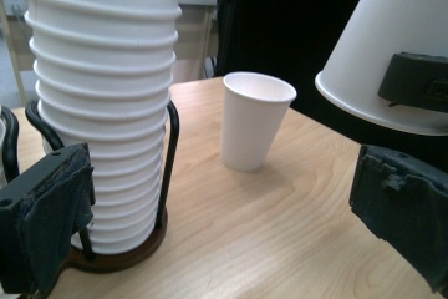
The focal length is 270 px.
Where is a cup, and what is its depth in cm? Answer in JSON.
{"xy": [249, 127], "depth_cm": 31.7}
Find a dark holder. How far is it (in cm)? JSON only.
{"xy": [82, 259], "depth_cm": 21.9}
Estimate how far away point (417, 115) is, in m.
0.145
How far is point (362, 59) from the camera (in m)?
0.152
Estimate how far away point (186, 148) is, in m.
0.389
